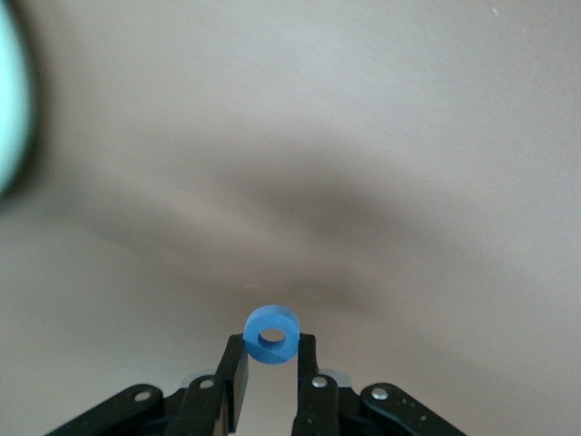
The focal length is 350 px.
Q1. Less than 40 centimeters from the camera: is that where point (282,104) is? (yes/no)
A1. Yes.

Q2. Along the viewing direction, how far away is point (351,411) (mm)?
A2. About 108 millimeters.

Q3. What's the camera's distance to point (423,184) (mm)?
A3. Point (423,184) sits about 215 millimeters away.

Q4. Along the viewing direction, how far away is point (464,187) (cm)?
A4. Looks like 21.4 centimeters.

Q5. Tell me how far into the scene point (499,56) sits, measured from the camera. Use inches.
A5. About 7.6 inches.

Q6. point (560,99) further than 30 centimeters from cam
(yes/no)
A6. No.

